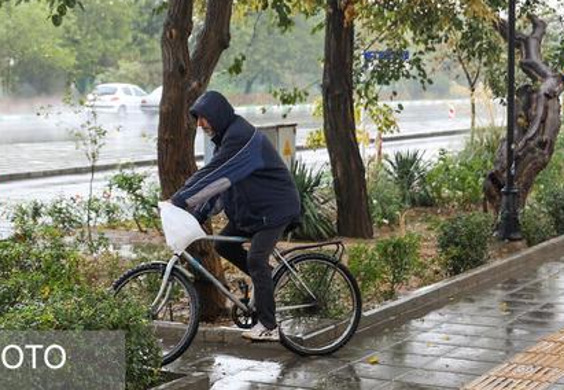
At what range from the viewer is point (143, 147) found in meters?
32.8

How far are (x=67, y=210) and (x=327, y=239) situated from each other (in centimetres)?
309

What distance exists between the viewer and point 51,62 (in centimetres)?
5872

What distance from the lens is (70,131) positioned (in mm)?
15109

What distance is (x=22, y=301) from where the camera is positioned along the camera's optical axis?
290 inches

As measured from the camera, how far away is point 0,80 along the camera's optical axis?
59598mm

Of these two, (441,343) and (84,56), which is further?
(84,56)

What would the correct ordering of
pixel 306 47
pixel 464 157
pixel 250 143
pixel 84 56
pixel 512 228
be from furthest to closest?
pixel 306 47
pixel 84 56
pixel 464 157
pixel 512 228
pixel 250 143

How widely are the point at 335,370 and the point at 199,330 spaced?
1.21m

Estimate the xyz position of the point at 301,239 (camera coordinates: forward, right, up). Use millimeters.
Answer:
(14576, 233, -542)

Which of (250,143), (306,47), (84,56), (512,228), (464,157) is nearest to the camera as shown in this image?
(250,143)

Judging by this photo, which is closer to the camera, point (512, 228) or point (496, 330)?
point (496, 330)

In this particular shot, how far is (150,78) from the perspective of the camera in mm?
67953

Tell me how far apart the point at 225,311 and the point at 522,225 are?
231 inches

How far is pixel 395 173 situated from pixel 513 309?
8.62 metres

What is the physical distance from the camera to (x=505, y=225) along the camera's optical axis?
13724 millimetres

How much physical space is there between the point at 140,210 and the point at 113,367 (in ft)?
28.4

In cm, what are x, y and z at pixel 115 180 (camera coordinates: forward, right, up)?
(1418, -197, 17)

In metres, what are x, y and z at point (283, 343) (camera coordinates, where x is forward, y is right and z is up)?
(7.97, 0.01, -0.99)

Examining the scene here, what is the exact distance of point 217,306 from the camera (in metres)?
8.79

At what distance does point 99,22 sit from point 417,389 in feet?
187

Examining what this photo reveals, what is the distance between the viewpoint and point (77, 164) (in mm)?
26838

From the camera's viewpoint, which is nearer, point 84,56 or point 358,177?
point 358,177
